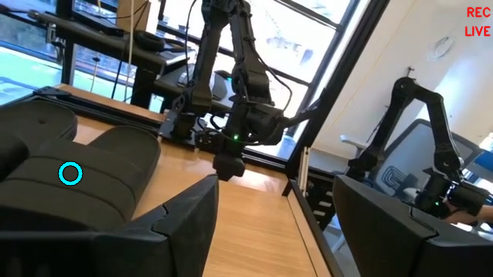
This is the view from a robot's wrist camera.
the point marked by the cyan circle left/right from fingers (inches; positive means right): -6.1
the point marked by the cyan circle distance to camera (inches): 7.8
